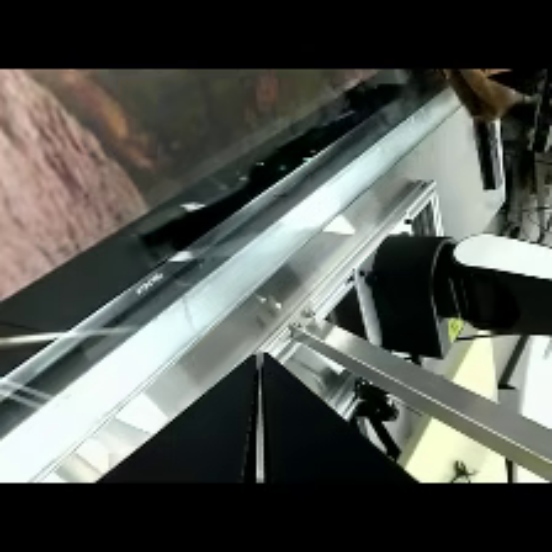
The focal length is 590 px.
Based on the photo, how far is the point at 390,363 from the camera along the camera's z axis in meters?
0.47

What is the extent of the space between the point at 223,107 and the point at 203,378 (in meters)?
0.23

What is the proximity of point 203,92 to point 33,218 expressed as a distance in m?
0.18

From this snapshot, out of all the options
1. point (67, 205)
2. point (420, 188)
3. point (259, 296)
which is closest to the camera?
point (67, 205)

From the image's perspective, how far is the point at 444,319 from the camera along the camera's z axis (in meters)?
0.65

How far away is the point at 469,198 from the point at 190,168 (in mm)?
631

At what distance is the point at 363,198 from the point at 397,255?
7.9 centimetres

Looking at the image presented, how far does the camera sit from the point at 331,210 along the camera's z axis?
62.7cm

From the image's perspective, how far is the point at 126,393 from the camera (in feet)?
1.40

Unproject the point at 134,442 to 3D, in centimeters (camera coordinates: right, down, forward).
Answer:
(-9.1, 11.6, 43.9)

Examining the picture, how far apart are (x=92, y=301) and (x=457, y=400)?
0.27 metres

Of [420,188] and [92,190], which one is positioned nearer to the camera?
[92,190]

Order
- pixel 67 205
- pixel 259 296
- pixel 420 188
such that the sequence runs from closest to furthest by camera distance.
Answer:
pixel 67 205 → pixel 259 296 → pixel 420 188

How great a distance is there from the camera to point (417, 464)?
762mm

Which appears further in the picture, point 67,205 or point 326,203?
point 326,203

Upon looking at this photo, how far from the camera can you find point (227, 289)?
0.51 meters

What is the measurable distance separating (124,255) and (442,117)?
58.7 centimetres

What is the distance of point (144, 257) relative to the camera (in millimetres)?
452

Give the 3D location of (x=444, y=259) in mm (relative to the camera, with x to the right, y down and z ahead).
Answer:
(201, -28, 634)

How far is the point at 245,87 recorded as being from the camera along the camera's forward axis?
52.0 cm

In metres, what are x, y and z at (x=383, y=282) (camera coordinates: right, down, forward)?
(0.140, -0.004, 0.660)

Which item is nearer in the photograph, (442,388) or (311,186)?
(442,388)

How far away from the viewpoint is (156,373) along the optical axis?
448mm
